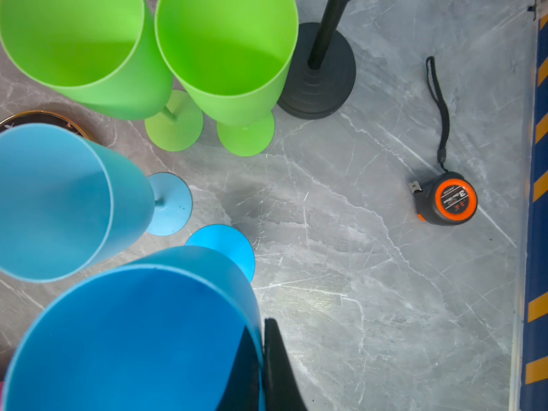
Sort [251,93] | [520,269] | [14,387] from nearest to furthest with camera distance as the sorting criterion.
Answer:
1. [14,387]
2. [251,93]
3. [520,269]

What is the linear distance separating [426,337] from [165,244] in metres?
0.349

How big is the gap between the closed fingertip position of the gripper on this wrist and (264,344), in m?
0.016

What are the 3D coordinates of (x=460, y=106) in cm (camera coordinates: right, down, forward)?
(24.3, -12.3, 31.3)

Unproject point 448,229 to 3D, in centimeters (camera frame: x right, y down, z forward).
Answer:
(22.4, 2.9, 31.1)

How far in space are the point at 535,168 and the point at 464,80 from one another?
0.462ft

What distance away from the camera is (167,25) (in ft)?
0.439

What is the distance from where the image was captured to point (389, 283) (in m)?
0.305

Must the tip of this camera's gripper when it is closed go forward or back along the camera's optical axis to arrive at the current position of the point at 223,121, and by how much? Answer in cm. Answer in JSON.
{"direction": "forward", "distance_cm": 7.6}

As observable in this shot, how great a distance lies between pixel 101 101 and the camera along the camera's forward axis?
0.140 m

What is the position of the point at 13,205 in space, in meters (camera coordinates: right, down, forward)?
(-0.168, 0.000, 0.139)

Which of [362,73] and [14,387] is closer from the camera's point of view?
[14,387]

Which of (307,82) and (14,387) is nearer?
(14,387)

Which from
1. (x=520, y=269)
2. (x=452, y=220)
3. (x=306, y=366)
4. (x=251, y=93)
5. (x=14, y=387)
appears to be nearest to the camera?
(x=14, y=387)

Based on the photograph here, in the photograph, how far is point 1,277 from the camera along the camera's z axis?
0.274 meters

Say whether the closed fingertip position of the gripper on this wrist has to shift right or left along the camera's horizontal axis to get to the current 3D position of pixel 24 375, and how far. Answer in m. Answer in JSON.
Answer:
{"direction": "left", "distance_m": 0.067}

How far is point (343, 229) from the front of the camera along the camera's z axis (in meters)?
0.302

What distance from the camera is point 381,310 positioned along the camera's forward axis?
305mm

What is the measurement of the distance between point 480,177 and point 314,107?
0.764ft

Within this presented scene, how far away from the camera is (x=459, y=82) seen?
1.028ft

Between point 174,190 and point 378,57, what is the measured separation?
1.019ft

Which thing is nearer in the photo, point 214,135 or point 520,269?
point 214,135

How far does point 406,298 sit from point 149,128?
0.386 metres

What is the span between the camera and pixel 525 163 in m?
0.319

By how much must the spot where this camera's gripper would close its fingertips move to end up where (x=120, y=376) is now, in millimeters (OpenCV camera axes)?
(-61, 22, 3)

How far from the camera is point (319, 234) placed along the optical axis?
30.0cm
